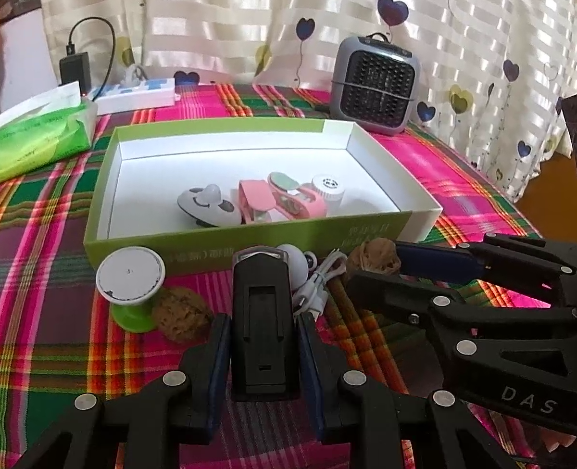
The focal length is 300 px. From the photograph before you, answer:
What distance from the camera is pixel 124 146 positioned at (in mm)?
231

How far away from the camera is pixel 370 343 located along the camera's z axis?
154mm

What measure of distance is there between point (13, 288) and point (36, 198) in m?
0.100

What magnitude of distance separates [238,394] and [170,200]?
0.159m

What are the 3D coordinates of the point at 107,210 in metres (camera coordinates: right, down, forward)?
(-0.125, -0.018, 0.178)

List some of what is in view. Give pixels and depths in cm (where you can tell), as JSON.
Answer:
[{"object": "small white ball toy", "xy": [293, 263]}, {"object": "tissue pack", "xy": [37, 135], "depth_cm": 21.0}, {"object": "white cable", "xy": [318, 284]}, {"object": "plaid tablecloth", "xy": [21, 352], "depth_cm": 10.1}, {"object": "white-topped green stand", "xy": [131, 284], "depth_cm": 11.8}, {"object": "green box", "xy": [214, 250], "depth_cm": 15.7}]

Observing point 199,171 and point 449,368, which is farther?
point 199,171

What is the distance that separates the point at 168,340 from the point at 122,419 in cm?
7.7

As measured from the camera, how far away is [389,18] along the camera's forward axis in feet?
1.478

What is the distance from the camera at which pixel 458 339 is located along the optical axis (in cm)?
8.6

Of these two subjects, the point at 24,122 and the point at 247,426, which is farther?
the point at 24,122

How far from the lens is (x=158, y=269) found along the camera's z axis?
128mm

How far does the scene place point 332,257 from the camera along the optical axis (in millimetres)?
185

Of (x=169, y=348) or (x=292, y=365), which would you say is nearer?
(x=292, y=365)

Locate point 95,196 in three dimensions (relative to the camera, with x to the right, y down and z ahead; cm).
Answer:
(-11.7, -2.4, 15.2)

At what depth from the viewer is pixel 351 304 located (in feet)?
0.566

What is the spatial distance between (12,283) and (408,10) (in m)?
0.697

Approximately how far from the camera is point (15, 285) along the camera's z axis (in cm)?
12.8
